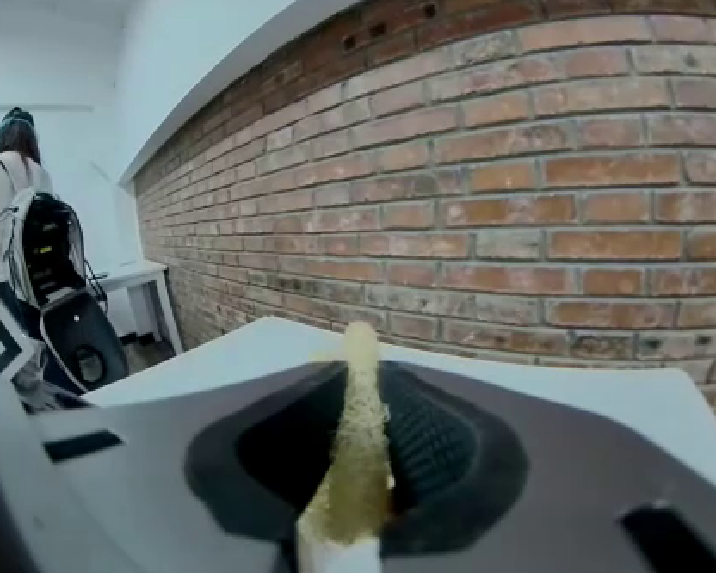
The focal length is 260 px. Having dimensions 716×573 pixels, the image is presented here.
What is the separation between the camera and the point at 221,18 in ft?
1.381

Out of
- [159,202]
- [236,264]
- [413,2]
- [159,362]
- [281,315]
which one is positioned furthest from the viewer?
[159,362]

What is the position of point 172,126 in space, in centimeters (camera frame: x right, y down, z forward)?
(-78.6, -62.5, 81.7)

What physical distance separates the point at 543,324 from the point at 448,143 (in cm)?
35.8

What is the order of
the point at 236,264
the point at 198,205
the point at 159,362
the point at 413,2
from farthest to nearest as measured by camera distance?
the point at 159,362, the point at 198,205, the point at 236,264, the point at 413,2

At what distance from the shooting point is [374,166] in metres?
0.483

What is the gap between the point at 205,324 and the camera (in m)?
1.219

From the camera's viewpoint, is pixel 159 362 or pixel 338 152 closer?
pixel 338 152

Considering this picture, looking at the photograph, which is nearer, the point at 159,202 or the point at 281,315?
the point at 281,315

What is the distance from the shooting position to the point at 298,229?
25.81 inches

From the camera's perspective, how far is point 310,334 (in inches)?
20.98

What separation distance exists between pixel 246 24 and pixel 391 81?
0.382 metres

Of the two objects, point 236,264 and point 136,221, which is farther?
point 136,221

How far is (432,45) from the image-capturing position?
0.335 metres

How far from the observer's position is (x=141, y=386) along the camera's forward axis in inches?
14.24

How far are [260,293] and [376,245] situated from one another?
1.568 feet

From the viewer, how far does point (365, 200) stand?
520 millimetres

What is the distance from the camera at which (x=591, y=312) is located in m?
0.349

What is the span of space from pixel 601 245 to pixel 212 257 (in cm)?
118.2

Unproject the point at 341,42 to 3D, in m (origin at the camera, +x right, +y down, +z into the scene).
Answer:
(-0.041, -0.538, 0.421)

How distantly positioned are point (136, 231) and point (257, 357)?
214.1cm

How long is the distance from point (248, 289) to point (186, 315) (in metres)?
0.799

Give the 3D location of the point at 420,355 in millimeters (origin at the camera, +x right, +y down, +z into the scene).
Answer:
(100, 113, 421)
